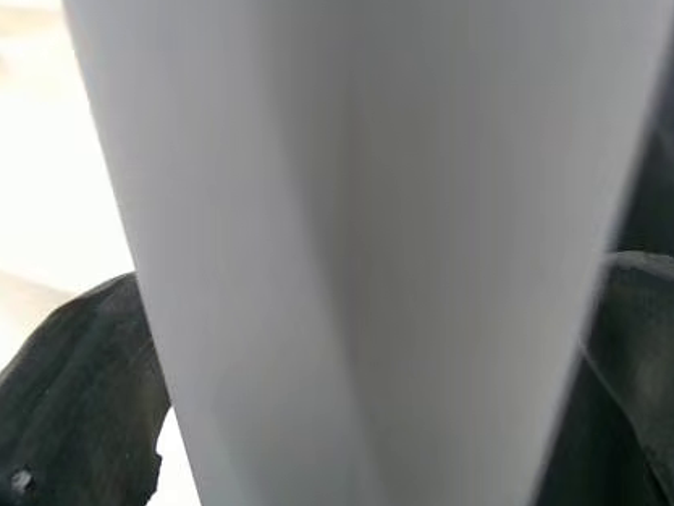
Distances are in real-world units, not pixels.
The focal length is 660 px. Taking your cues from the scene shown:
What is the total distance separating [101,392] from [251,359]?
0.060ft

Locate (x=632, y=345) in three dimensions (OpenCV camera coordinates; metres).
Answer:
(0.036, 0.011, 0.079)

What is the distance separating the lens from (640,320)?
78 millimetres

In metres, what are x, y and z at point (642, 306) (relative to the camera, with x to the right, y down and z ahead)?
(0.036, 0.006, 0.078)

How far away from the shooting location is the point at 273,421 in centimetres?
6.2

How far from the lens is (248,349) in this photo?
0.192ft

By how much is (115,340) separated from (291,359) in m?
0.024

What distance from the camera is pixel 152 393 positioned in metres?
0.073

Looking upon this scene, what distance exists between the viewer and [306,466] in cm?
6.3

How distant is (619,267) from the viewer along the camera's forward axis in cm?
8.4

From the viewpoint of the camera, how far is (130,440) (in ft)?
0.228

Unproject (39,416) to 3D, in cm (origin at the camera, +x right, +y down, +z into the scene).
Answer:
(-2.8, 1.5, 6.2)

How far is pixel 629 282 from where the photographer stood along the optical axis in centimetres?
8.0

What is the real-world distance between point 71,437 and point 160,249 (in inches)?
0.79

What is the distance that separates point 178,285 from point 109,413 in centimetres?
1.7

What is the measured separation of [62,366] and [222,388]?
17 mm

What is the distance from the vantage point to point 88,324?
7.1 cm

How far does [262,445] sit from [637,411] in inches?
1.78
